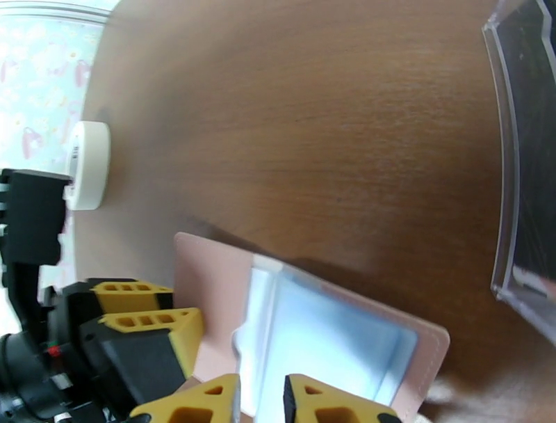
- In this picture, the white tape roll at <87, 163> is left of the gripper or right? Tell me briefly.
- That's left.
- If the hand keeps moving straight where it points, how far until the fingertips are level with the white tape roll at <87, 163> in cm? Tell me briefly.
- Estimated 22.0 centimeters.
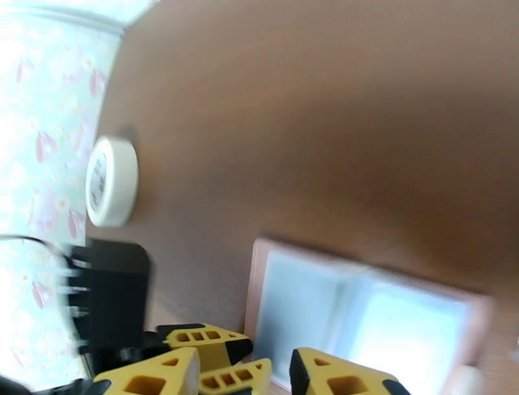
- In this picture, the white tape roll at <112, 170> is left of the gripper or right? Tell me briefly.
- That's left.
- If the hand keeps moving straight where it points, how far until the fingertips are level with the white tape roll at <112, 170> in cm? Tell me briefly.
- Estimated 22.1 centimeters.
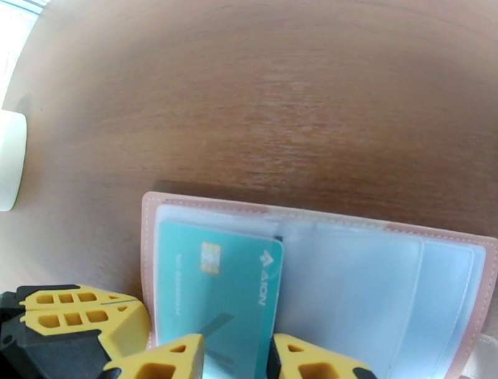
- In this picture, the card holder at <393, 297> is left of the gripper or right? Tell me briefly.
- That's right.
- If the hand keeps moving straight where it points, how far until the fingertips are level with the blue card at <218, 278> in cm? Tell me briefly.
- Estimated 1.6 centimeters.
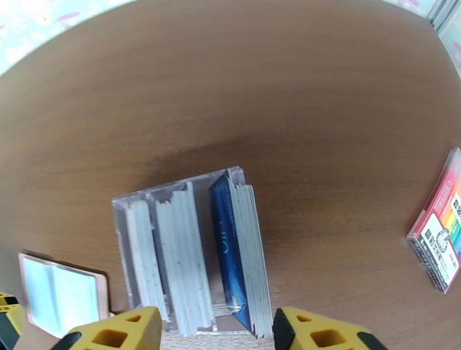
- In this picture, the card holder at <191, 243> is left of the gripper or right? Tell me briefly.
- That's left.
- If the hand keeps moving straight where it points, how far until the fingertips are level with the card holder at <191, 243> in cm? Tell me briefly.
- Estimated 5.3 centimeters.
